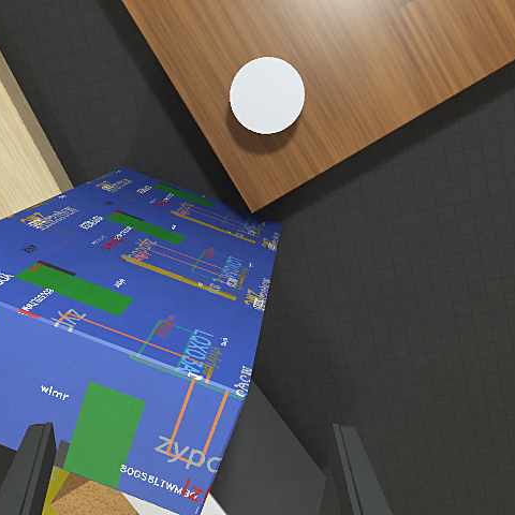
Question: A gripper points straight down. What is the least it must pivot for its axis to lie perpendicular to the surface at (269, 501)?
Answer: 79°.

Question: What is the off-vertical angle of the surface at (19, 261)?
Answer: 0°.

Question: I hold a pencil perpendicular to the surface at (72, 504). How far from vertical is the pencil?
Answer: 0°.

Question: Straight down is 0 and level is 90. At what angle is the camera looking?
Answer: 15°.

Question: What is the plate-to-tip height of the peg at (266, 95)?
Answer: 0.029 m.

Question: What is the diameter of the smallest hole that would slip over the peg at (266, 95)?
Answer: 0.035 m.

